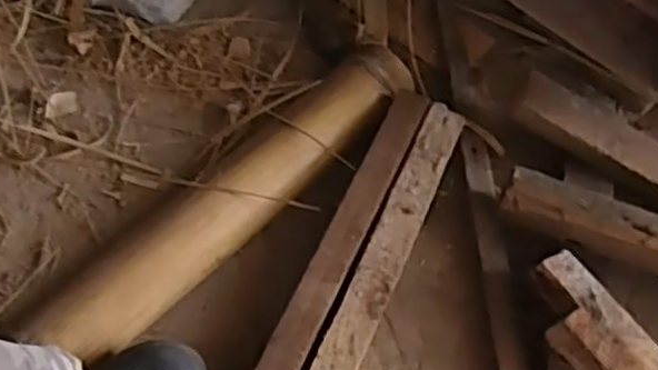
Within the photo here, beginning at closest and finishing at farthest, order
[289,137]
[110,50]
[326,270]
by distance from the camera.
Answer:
[326,270] → [289,137] → [110,50]

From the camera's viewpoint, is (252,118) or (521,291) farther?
(252,118)

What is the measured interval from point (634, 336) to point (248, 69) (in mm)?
535

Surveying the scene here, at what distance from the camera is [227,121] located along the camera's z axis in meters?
0.902

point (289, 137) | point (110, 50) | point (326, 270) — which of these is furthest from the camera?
point (110, 50)

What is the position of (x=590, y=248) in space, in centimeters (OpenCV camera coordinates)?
(28.0, 6.7, 81.7)

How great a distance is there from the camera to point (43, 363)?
474mm

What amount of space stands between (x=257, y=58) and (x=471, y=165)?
0.990ft

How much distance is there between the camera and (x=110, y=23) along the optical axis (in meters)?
0.964

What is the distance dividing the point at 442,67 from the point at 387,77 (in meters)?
0.102

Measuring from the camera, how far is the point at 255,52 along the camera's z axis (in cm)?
95.9

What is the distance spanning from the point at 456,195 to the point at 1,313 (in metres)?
0.510

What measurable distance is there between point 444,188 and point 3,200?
50.0cm

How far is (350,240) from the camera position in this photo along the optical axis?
789 millimetres

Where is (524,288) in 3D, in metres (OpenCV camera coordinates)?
(0.208, 0.110, 0.815)

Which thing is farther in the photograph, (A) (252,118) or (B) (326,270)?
(A) (252,118)

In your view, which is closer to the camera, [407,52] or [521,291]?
[521,291]

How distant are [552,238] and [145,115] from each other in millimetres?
495

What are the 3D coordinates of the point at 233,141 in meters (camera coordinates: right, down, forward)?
(-0.113, -0.052, 0.887)

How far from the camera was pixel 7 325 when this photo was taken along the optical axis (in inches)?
30.49

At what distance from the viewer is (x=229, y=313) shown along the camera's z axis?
799mm

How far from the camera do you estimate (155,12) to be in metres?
0.949

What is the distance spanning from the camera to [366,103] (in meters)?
0.877
